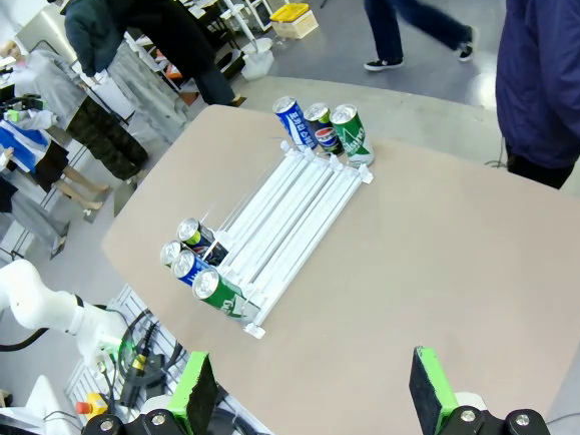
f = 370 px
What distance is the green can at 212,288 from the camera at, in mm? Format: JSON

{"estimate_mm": 545}

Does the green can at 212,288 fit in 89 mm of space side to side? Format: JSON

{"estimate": true}

